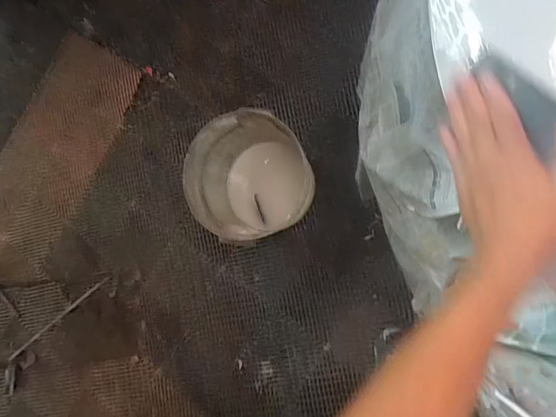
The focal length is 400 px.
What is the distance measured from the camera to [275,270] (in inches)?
47.28

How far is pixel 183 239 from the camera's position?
1279mm

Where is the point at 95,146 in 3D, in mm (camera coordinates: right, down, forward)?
(-608, -208, 1328)

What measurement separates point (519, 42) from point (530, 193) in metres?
0.589

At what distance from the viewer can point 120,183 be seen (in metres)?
1.334

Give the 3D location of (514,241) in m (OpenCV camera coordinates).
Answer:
(0.187, 0.026, 0.315)

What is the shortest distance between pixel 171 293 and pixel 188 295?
0.062 m

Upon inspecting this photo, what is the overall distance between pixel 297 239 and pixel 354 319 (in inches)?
11.02

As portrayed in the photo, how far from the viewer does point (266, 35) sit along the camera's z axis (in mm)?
1194

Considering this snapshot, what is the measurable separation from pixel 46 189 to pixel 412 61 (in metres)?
1.289

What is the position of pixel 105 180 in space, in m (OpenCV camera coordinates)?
(-0.580, -0.095, 1.344)

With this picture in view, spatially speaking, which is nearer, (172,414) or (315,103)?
(315,103)

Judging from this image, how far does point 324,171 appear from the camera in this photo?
45.41 inches

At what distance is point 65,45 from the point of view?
51.20 inches

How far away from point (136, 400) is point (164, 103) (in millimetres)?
968

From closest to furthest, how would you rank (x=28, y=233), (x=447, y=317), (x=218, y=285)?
(x=447, y=317)
(x=218, y=285)
(x=28, y=233)

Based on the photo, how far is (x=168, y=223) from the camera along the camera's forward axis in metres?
1.304

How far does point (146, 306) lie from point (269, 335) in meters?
0.419

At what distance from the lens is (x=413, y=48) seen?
0.555m

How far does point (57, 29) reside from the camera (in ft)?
4.205

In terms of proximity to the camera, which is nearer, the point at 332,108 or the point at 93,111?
the point at 332,108

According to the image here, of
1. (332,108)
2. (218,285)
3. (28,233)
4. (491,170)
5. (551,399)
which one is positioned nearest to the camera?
(491,170)

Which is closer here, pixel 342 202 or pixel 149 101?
pixel 342 202
